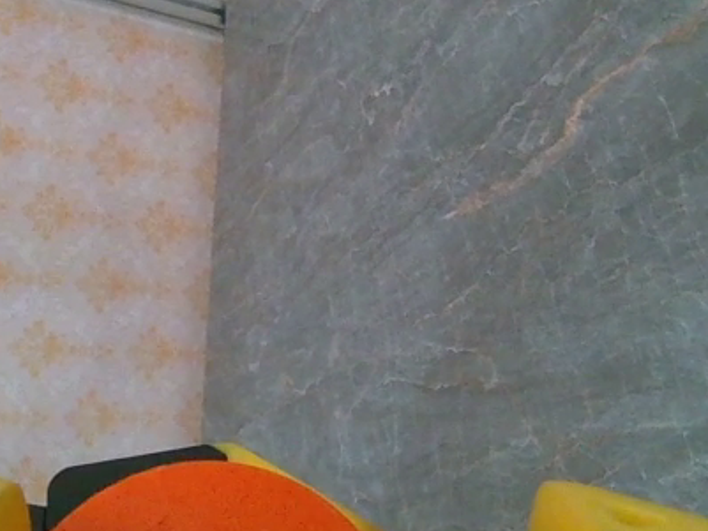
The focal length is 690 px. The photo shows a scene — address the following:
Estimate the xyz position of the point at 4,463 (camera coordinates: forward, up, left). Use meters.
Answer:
(0.660, -0.200, 0.351)

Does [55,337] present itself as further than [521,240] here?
Yes

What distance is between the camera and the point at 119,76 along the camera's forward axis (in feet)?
2.477

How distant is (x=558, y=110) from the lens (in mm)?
362

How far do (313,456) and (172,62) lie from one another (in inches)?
19.80

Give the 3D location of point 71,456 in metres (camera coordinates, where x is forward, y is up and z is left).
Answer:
(0.698, -0.201, 0.297)

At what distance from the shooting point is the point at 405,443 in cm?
43.6

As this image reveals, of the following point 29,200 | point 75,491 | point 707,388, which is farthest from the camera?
point 29,200

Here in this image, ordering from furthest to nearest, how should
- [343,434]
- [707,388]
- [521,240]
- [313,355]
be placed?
1. [313,355]
2. [343,434]
3. [521,240]
4. [707,388]

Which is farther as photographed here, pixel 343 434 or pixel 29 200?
pixel 29 200

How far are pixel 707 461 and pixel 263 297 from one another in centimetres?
39.4

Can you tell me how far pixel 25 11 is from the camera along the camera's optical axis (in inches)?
27.55

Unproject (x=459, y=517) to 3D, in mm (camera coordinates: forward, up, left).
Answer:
(394, -141, -58)

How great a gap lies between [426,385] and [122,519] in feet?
1.152

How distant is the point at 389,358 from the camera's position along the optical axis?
1.500 feet

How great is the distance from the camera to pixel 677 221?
12.07 inches

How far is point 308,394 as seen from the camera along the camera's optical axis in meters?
0.537

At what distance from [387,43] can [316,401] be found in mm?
267

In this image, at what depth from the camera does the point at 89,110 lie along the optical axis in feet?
2.405

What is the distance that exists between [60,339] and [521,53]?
21.42 inches

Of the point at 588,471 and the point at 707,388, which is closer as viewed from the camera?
the point at 707,388

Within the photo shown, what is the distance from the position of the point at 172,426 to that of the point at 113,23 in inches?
18.17

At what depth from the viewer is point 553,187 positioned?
36.1cm
